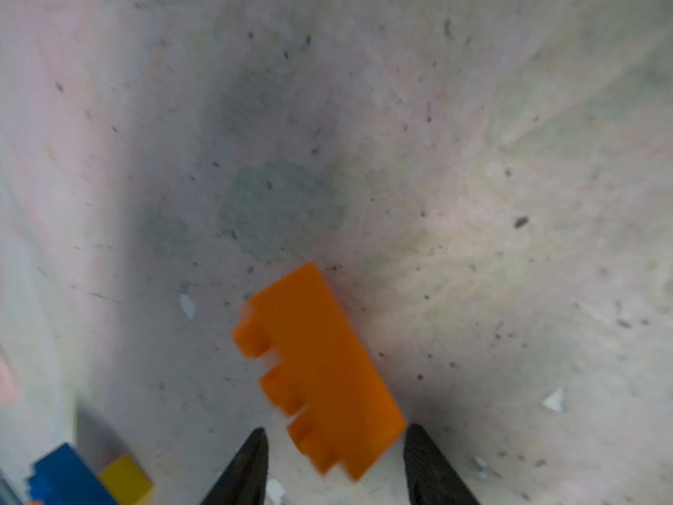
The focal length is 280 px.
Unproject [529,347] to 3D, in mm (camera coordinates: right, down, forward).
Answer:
(48, 22, 69)

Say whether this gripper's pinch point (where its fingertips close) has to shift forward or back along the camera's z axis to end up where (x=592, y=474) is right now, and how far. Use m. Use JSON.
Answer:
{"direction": "back", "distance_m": 0.024}

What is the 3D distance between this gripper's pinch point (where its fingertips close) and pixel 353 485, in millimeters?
31

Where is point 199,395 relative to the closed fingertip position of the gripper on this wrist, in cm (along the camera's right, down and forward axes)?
(-6.7, 1.0, 4.3)

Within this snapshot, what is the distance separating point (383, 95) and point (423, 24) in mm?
15

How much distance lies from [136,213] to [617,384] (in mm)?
168

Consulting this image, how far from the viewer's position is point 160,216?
0.383ft

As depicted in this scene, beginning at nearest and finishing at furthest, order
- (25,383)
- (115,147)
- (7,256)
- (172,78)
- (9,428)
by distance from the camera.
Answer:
1. (172,78)
2. (115,147)
3. (7,256)
4. (25,383)
5. (9,428)

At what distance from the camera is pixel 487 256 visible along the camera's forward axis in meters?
0.069

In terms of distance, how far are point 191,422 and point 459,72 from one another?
17.7 cm

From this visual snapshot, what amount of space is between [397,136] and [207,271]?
85 mm

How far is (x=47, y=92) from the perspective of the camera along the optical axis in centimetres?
13.0

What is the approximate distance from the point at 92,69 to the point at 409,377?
15.7cm

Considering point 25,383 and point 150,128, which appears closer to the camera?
point 150,128

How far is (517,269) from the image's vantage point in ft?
0.218

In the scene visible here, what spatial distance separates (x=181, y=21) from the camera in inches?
3.60

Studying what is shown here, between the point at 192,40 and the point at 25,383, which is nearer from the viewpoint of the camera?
the point at 192,40

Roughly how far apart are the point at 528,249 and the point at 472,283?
14mm

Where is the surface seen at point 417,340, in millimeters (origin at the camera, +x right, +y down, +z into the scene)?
(24, 24, 81)

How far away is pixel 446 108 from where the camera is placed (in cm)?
6.6

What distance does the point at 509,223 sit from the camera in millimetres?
65

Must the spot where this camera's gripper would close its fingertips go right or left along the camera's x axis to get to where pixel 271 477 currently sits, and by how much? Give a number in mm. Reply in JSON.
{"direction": "left", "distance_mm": 30}

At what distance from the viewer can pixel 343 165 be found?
0.260ft

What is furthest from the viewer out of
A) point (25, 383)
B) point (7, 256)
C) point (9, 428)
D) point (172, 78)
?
point (9, 428)

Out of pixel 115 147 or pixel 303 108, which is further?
pixel 115 147

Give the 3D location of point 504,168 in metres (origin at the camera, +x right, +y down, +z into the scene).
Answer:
(0.037, -0.017, 0.064)

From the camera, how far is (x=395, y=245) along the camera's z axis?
0.078m
